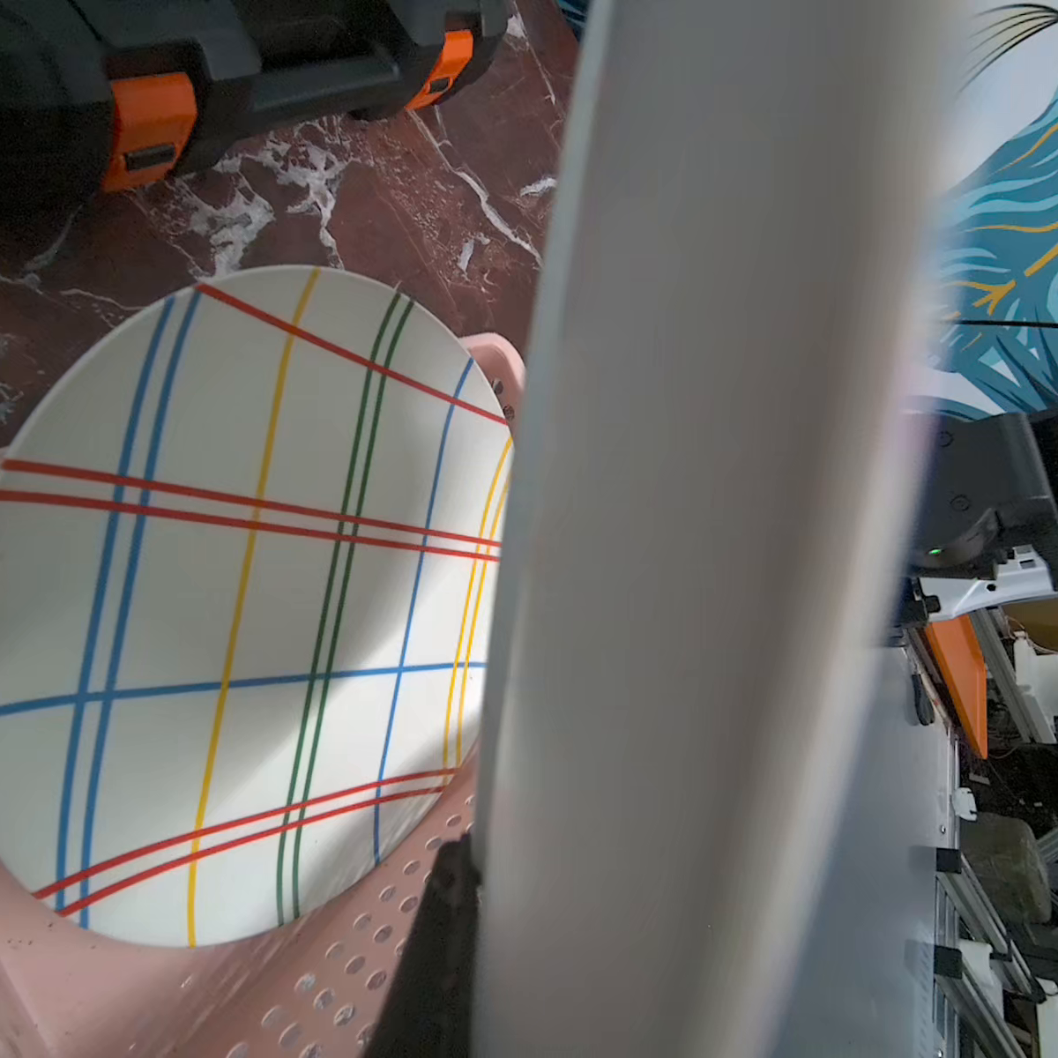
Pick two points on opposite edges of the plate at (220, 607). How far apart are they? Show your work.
Real span ≈ 22.9 cm
Opposite edges: (177, 945), (265, 269)
Span in pixels = √((265 - 177)² + (945 - 269)²) = 682 px
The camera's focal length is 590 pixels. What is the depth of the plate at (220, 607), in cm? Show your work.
Distance = focal length × real span / span in pixels = 590 × 22.9 / 682 = 19.8 cm
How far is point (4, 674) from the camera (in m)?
0.164
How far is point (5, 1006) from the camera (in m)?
0.196
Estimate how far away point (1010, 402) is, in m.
0.662
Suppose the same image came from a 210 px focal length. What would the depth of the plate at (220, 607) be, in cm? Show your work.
Distance = focal length × real span / span in pixels = 210 × 22.9 / 682 = 7.1 cm
